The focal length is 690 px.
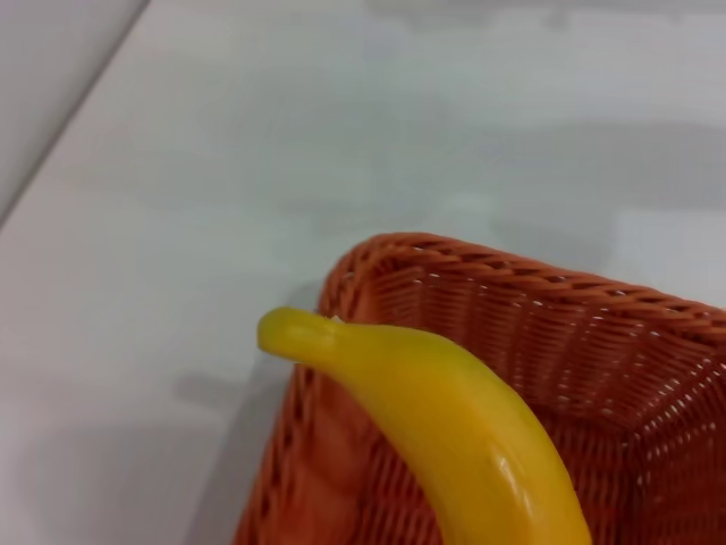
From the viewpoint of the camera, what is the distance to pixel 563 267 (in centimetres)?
44.0

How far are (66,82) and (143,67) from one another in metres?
0.06

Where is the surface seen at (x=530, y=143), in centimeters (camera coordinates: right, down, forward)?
(12.1, -9.2, 48.1)

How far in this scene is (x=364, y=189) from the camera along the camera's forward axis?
46.6 cm

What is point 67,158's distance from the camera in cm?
48.0

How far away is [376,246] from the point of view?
1.037ft

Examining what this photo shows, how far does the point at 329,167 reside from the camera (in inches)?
18.70

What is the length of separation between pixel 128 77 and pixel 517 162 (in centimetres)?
28.8

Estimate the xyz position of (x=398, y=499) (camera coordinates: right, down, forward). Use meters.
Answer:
(0.022, 0.114, 0.355)

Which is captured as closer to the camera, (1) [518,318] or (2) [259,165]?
(1) [518,318]

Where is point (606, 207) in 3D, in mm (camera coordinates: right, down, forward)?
(164, -45, 455)

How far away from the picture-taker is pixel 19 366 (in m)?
0.41

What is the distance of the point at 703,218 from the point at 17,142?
45.8cm

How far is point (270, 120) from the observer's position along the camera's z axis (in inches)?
19.48

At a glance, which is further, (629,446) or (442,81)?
(442,81)

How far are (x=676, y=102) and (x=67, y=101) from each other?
0.44m

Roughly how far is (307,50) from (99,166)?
17.6 centimetres

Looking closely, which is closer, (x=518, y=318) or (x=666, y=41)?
(x=518, y=318)

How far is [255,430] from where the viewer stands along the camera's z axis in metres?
0.39

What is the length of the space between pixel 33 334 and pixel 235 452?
0.474 feet

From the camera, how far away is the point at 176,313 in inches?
16.64
